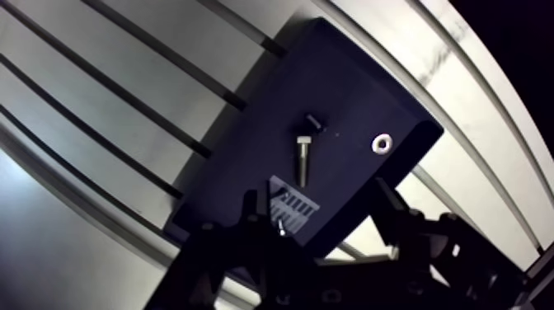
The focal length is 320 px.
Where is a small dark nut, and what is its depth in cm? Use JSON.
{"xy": [313, 124], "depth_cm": 23.2}
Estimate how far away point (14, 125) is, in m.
0.253
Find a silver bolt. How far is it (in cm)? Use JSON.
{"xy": [303, 161], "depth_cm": 23.7}
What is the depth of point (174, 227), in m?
0.253
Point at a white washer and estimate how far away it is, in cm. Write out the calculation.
Pixel: (380, 143)
Opposite edges: (375, 152), (390, 136)
Size in pixels = sqrt((390 - 375)^2 + (152 - 136)^2) = 22 px
Real size: about 1.8 cm
Depth = focal length * real size / size in pixels = 320 * 1.8 / 22 = 26.2 cm
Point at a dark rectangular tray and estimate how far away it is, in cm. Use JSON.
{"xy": [246, 148], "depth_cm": 24.6}
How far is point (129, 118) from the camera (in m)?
0.247
